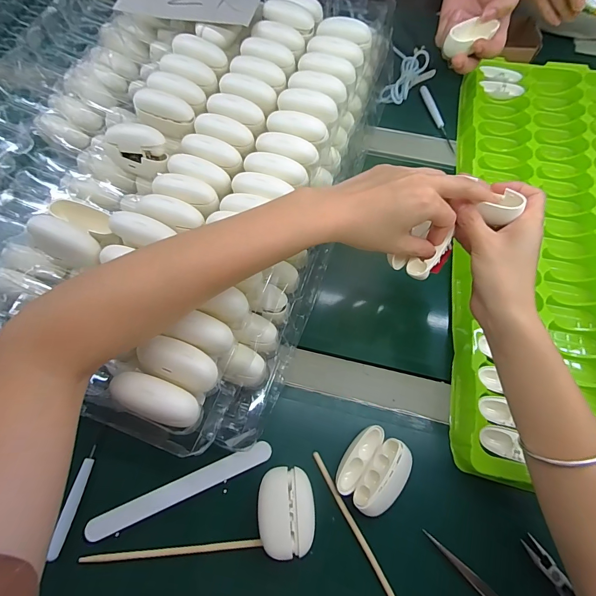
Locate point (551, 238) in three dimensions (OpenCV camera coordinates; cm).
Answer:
(32.3, -7.6, 44.6)

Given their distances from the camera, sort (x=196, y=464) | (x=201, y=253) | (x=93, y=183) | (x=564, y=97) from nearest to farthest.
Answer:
(x=201, y=253) < (x=196, y=464) < (x=93, y=183) < (x=564, y=97)

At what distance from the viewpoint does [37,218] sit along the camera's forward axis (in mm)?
311

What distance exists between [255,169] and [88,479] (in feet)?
1.121

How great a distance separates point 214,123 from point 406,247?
242 mm

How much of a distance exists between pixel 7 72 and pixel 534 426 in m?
0.643

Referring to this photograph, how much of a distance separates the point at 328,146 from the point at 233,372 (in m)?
0.262

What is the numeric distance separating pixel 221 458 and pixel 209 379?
0.105 meters

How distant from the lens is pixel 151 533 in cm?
31.6

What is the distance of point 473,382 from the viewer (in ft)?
1.138

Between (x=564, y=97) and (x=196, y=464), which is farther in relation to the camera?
(x=564, y=97)

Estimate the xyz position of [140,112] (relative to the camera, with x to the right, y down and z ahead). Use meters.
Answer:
(-0.175, -0.207, 0.390)

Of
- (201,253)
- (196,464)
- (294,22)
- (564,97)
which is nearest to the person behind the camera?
(201,253)

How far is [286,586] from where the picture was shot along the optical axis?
0.348 m

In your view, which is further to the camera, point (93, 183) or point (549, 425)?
point (93, 183)

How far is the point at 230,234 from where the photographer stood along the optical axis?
0.233 metres

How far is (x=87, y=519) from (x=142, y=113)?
41.4cm

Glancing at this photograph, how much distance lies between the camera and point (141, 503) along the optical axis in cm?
32.1

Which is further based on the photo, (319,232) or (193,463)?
(193,463)

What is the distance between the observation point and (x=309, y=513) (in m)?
0.308

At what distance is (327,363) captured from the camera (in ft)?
1.237

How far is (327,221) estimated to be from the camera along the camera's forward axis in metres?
0.246

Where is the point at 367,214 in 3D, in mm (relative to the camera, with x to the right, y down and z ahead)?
(51, -60, 254)
